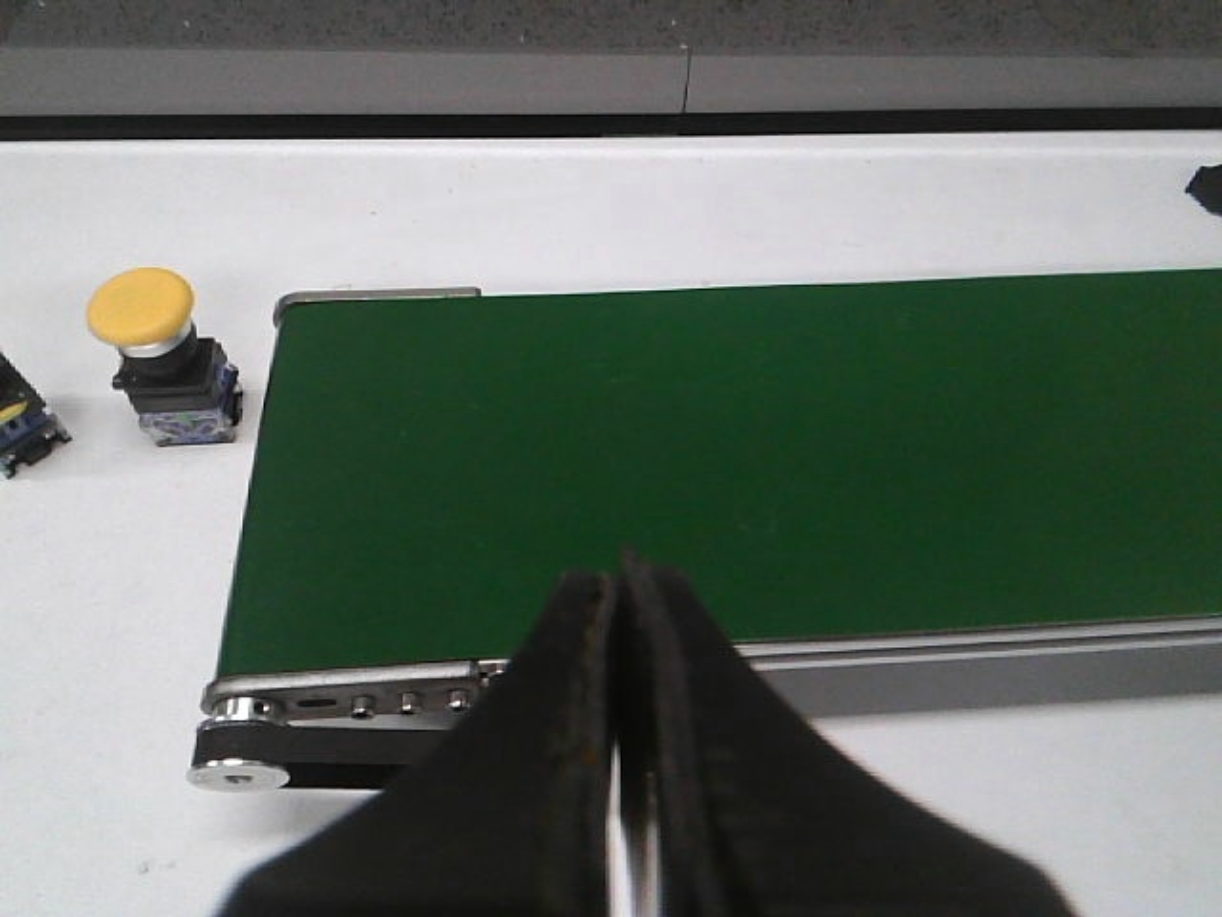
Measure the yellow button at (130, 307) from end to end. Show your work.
Real size ≈ 3.7 cm
Endpoints: (88, 307), (191, 307)
Apparent size = 191 − 88 = 103 px
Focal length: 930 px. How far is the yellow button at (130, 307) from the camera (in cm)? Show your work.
Depth = focal length × real size / apparent size = 930 × 3.7 / 103 = 33.4 cm
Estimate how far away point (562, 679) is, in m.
0.085
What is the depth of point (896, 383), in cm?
35.2
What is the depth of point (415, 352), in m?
0.354
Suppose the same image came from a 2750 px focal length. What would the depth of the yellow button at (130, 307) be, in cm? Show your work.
Depth = focal length × real size / apparent size = 2750 × 3.7 / 103 = 98.8 cm
